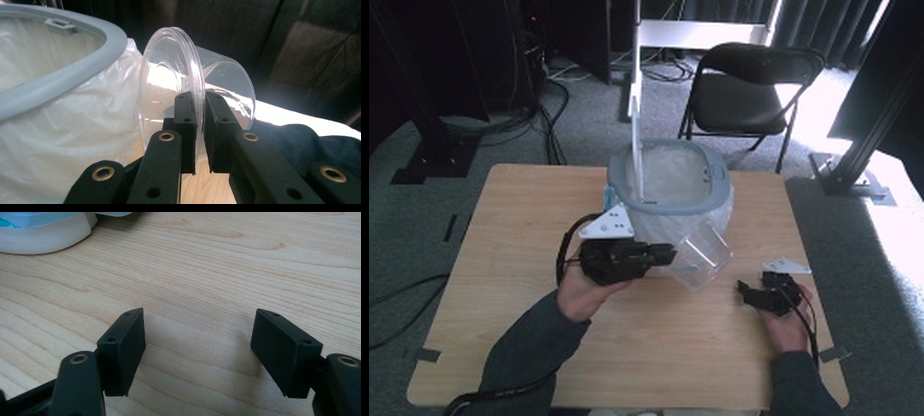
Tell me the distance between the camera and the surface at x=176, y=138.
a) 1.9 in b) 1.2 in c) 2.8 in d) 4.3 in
c
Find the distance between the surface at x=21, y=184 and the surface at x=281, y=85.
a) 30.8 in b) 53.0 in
b
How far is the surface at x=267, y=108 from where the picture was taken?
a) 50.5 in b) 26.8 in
a
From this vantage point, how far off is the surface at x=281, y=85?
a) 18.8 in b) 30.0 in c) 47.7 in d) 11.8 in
c
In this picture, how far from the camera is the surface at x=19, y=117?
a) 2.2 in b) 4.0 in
b
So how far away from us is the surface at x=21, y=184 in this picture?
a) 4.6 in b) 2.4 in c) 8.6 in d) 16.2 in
a
